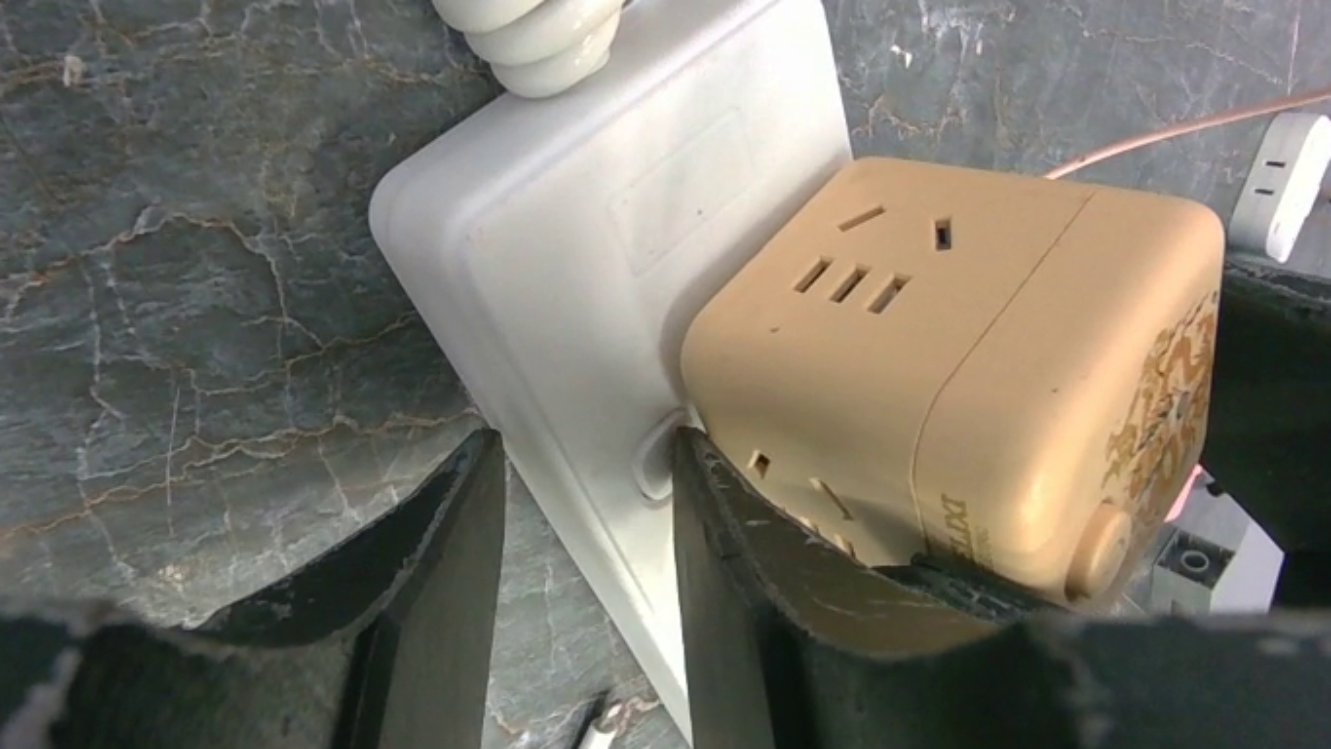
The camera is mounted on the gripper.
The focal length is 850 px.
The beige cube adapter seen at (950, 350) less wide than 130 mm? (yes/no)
yes
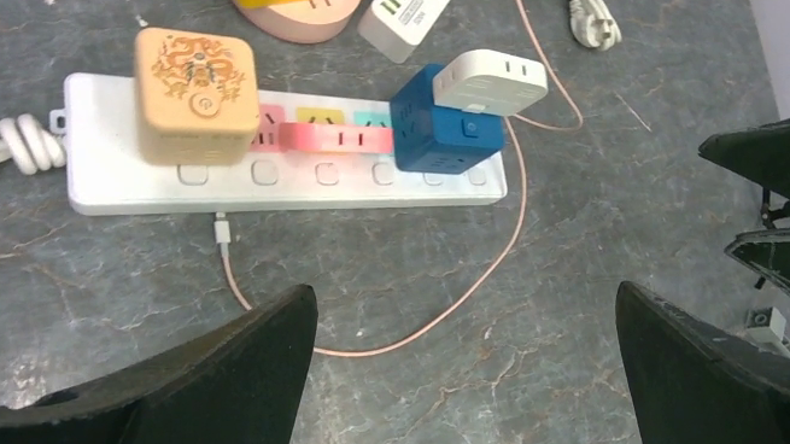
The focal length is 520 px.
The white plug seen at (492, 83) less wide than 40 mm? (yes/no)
no
